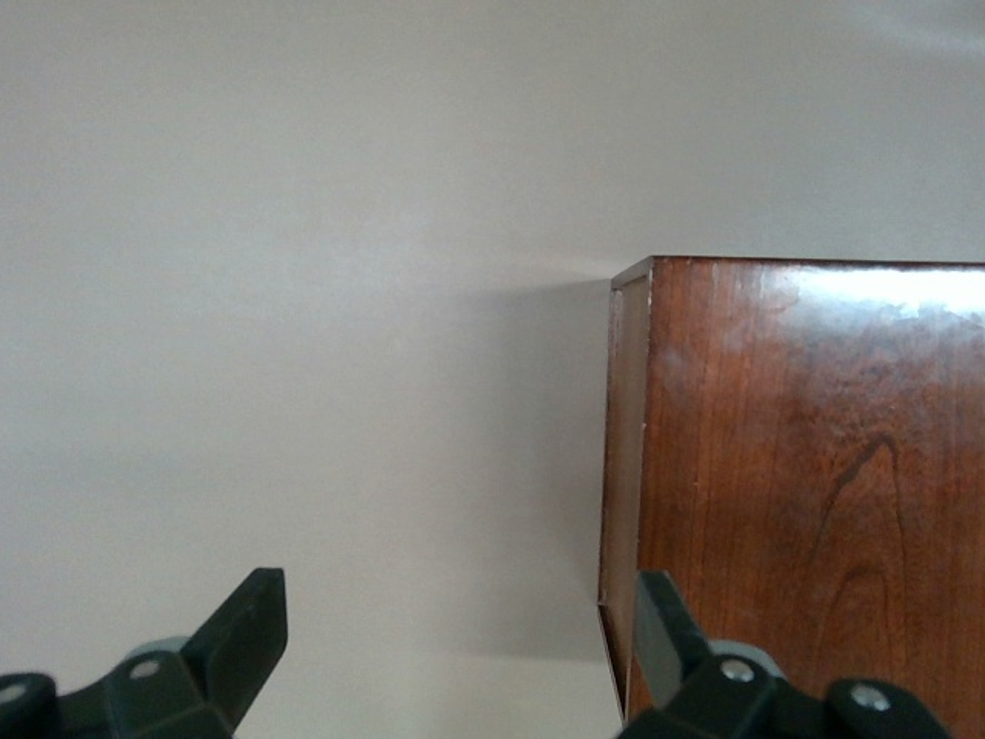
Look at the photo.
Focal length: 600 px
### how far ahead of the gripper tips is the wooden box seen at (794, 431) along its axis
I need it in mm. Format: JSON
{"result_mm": 231}

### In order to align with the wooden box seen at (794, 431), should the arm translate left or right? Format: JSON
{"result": "right"}

